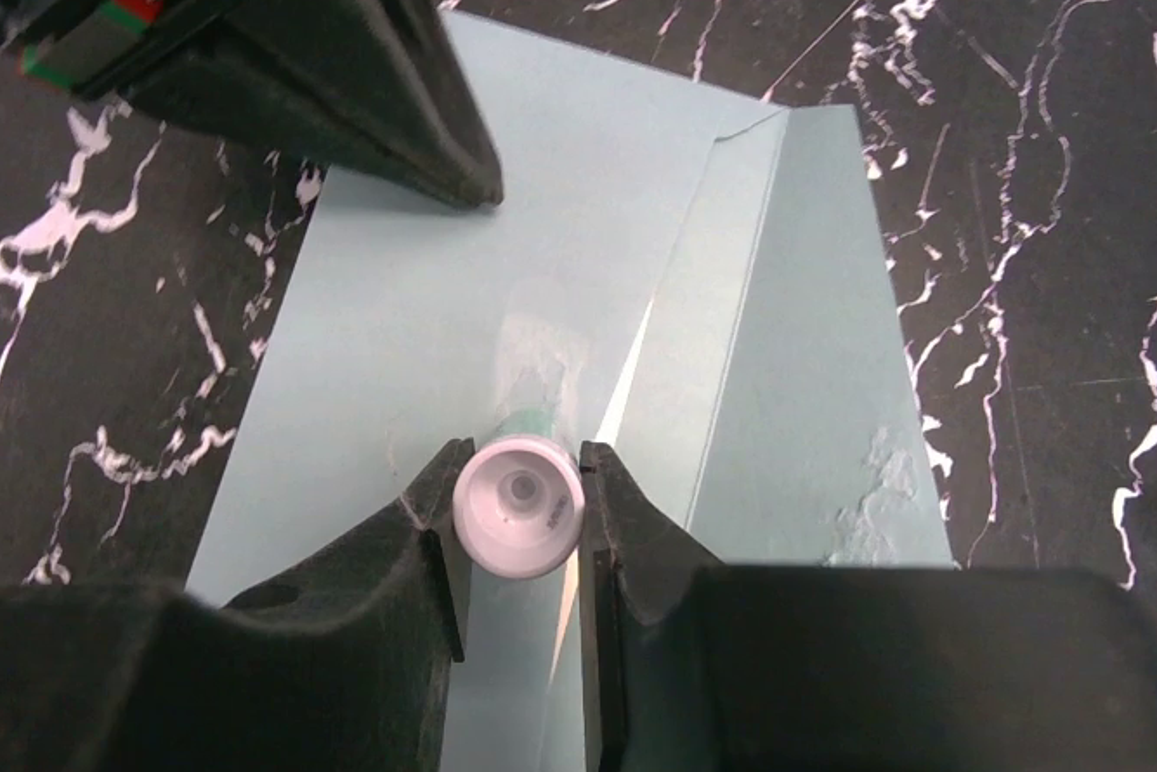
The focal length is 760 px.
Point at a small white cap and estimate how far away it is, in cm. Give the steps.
Position in the image: (517, 491)
Edge pixels: (518, 436), (518, 578)
Size in the image = 578 - 436 = 142 px
Real size ≈ 2.3 cm
Depth = focal length * real size / size in the image = 760 * 2.3 / 142 = 12.3 cm
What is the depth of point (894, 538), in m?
0.186
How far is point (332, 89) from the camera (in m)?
0.138
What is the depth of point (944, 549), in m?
0.186
